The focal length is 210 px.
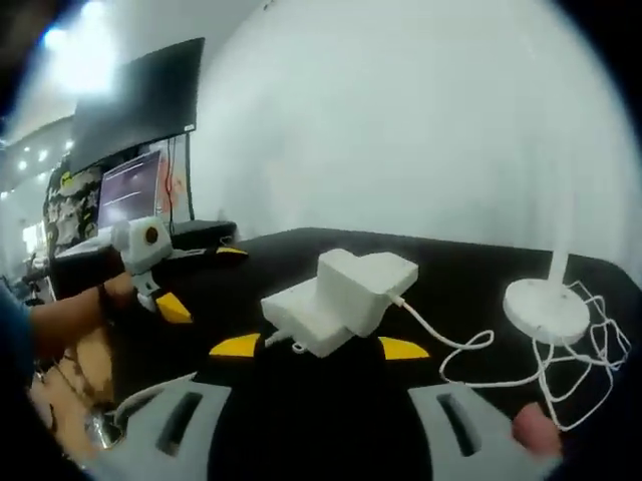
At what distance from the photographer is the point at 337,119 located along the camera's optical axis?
666mm

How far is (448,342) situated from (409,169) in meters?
0.54

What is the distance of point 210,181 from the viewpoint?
165.3 cm

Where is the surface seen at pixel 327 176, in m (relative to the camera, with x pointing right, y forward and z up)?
(0.022, 0.763, 0.242)

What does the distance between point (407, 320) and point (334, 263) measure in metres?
0.11

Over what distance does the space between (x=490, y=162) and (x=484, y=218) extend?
0.479 feet

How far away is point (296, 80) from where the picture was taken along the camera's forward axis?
2.449ft

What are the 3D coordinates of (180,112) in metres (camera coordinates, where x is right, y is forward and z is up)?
(-0.416, 0.433, 0.380)

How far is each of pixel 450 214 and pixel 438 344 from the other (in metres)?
0.44

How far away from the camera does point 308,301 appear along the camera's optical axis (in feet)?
0.67

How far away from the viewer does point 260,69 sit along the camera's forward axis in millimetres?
900

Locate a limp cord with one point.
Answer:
(441, 336)

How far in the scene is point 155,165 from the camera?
0.49 metres

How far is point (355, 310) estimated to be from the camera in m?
0.16

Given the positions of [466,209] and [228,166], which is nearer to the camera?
[466,209]

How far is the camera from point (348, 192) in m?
0.71

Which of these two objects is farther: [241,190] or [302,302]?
[241,190]
